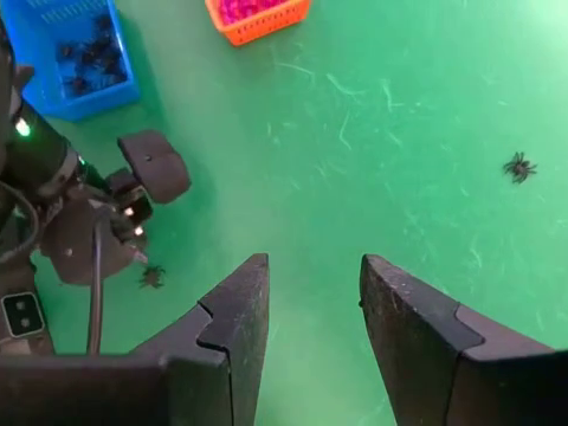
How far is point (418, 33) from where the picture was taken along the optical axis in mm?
439

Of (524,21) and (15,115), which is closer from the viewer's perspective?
(15,115)

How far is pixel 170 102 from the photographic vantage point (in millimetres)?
445

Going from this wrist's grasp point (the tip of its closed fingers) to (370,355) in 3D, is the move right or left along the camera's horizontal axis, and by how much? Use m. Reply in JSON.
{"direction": "right", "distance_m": 0.078}

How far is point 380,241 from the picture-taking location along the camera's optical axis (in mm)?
411

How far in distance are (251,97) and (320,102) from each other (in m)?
0.079

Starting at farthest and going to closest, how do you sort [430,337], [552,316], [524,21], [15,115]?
1. [524,21]
2. [552,316]
3. [15,115]
4. [430,337]

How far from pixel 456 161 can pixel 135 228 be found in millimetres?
340

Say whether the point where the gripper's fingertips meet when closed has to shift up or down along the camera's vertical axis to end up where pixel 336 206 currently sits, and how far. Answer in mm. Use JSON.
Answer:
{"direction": "up", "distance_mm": 26}

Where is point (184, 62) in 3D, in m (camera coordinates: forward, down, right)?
(0.451, -0.177, -0.117)

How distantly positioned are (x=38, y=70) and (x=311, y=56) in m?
0.302

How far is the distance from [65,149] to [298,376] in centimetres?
30.1

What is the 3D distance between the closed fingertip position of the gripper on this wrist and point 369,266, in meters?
0.016

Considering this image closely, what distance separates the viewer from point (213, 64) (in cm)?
44.8

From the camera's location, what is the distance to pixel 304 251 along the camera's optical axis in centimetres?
41.3

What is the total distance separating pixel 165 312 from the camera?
412 millimetres

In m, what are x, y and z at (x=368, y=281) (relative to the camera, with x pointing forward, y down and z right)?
(0.099, 0.018, 0.022)

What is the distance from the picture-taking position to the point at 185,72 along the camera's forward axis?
449mm

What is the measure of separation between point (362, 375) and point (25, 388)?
1.324 ft

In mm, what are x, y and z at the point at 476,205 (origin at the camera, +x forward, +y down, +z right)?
(410, -8, 207)

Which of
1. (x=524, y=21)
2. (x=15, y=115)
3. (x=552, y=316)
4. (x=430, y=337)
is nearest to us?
(x=430, y=337)

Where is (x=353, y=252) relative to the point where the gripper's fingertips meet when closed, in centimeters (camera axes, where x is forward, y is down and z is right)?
(30.1, 2.4, 6.2)

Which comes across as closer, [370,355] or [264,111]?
[370,355]

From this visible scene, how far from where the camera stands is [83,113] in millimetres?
426

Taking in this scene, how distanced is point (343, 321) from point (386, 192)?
0.145 meters

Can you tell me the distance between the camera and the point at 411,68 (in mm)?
434

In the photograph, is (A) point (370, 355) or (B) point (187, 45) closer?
(A) point (370, 355)
